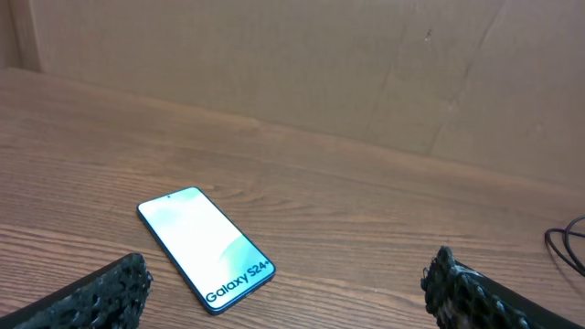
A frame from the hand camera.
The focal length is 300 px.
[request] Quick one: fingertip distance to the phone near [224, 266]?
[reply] approximately 8 in
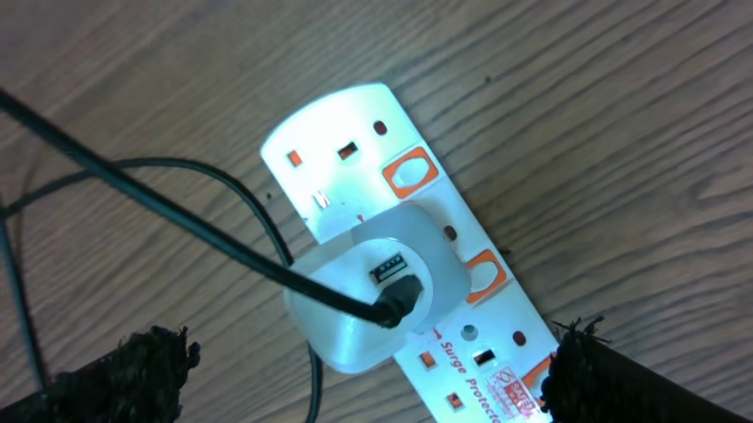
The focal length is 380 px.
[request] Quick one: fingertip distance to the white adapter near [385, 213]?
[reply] approximately 2 in
